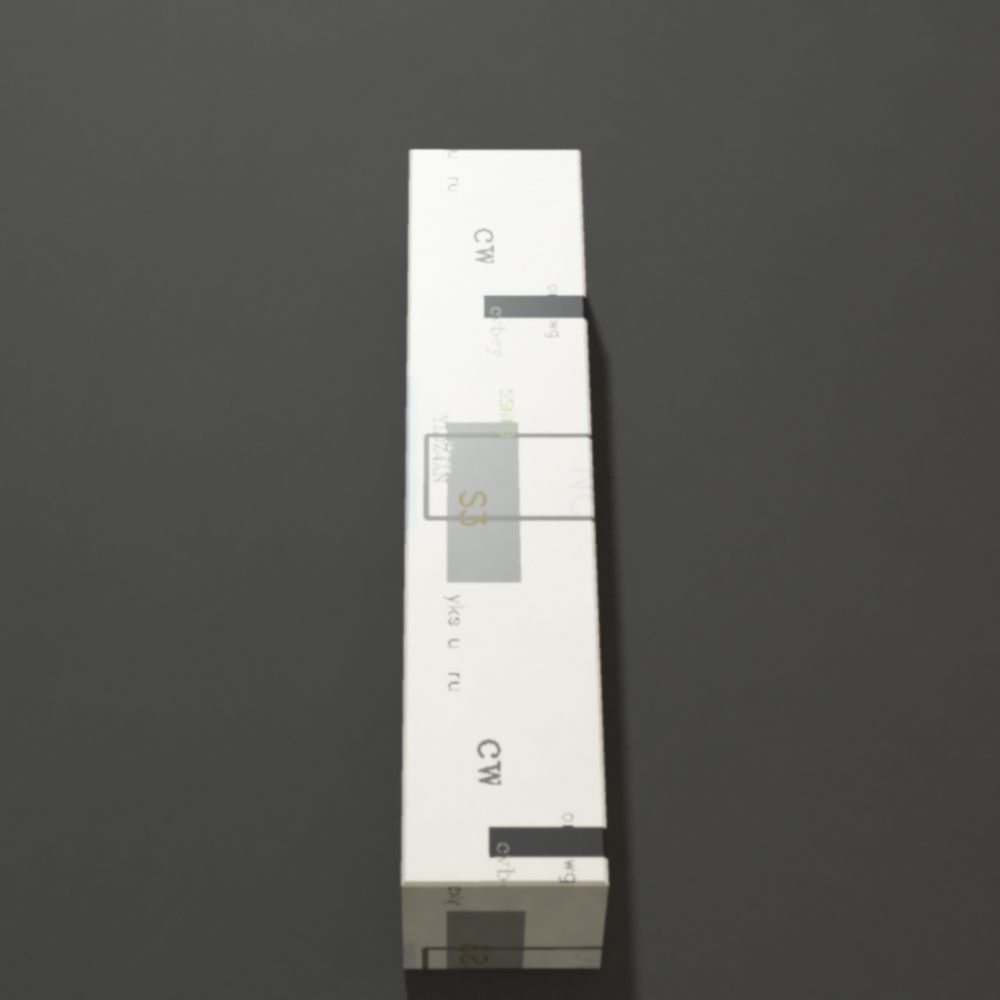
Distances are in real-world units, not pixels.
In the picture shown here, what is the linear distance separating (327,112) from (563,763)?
0.227 metres

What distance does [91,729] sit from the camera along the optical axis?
598mm

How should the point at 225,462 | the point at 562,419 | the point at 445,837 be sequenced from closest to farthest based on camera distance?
the point at 445,837 → the point at 562,419 → the point at 225,462

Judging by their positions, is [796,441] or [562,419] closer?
[562,419]

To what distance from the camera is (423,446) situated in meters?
0.597

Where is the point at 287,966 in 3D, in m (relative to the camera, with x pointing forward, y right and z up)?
(0.565, -0.044, -0.097)

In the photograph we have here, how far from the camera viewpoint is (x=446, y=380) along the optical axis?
1.993 feet

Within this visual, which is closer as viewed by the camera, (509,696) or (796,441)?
(509,696)

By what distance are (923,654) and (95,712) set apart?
0.610 feet

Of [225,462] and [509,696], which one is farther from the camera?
[225,462]

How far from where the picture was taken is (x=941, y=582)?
2.048 feet

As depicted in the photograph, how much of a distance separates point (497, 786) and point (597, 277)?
17.3 centimetres

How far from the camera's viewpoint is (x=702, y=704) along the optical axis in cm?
60.4

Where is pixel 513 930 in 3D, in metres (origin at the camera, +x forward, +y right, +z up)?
(0.551, 0.003, -0.087)

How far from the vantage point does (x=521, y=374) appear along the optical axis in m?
0.609

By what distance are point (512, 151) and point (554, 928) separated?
0.196 m

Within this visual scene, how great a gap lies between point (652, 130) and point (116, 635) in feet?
0.661

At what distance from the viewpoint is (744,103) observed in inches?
27.99

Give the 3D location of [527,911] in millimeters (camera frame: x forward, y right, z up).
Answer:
(544, 6, -83)

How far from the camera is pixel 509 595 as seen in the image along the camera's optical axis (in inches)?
22.61

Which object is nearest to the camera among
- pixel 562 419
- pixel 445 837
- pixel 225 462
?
pixel 445 837

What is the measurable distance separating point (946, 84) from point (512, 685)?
0.798ft

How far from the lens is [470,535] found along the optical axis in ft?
1.913
